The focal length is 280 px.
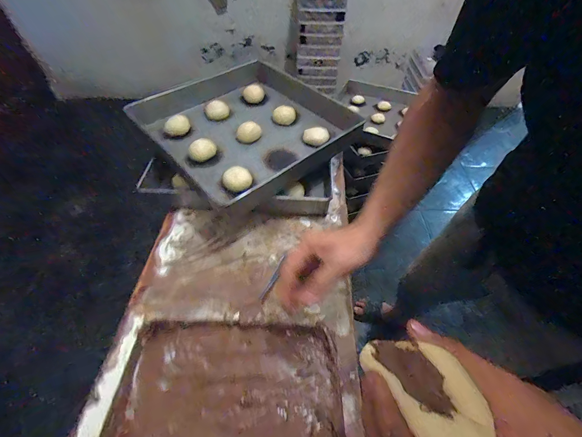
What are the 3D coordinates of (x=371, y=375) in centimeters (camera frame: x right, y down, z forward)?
(5.3, 10.4, 18.6)

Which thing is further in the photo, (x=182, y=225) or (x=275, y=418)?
(x=182, y=225)

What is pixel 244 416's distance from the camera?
0.348 metres

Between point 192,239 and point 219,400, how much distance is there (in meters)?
0.311

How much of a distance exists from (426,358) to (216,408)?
29.2cm

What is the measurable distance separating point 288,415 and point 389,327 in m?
0.206

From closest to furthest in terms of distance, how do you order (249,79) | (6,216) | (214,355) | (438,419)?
1. (438,419)
2. (214,355)
3. (6,216)
4. (249,79)

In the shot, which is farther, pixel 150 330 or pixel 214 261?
pixel 214 261

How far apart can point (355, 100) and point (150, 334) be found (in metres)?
1.223

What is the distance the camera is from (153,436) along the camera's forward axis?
0.336 meters

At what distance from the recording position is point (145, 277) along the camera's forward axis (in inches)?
20.83

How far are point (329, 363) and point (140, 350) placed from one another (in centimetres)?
26.1

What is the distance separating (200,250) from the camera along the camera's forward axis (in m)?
0.568

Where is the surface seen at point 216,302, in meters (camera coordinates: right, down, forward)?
(-0.133, 0.150, 0.502)

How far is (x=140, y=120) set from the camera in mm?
702

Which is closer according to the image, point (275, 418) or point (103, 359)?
point (275, 418)

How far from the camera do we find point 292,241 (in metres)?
0.583

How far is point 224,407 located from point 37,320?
1.040 ft

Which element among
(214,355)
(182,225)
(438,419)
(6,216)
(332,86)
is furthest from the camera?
(332,86)

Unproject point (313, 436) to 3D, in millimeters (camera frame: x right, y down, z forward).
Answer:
(26, 257, 333)

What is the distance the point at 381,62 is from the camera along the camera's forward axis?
4.370 feet

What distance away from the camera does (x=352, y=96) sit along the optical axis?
1268 mm

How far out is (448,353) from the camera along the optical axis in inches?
7.10
